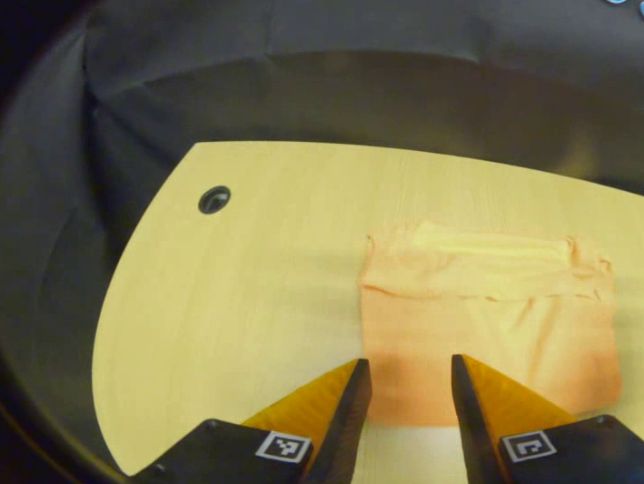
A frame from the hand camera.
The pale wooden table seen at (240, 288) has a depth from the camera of 391 millimeters.
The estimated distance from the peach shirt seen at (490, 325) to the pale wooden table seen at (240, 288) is 327 millimeters.
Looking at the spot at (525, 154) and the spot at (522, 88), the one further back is the spot at (525, 154).
